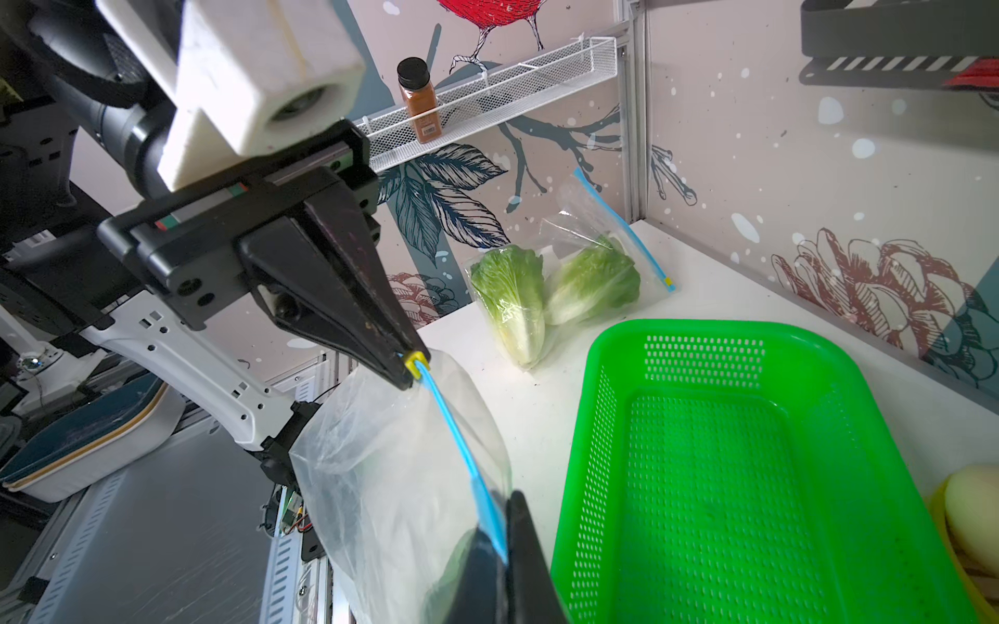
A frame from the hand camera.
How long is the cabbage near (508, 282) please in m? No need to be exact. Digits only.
0.16
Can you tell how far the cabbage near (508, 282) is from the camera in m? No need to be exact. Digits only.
0.56
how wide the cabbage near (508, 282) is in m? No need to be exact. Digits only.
0.10
